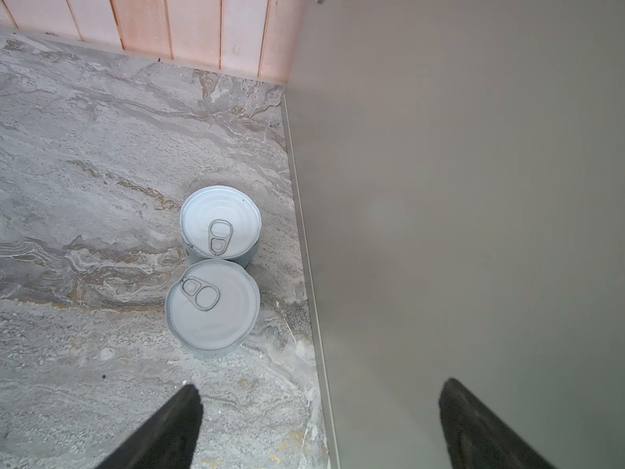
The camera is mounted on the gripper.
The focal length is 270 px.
Grasp planning: width of the can seen at [221, 218]? 7.3cm
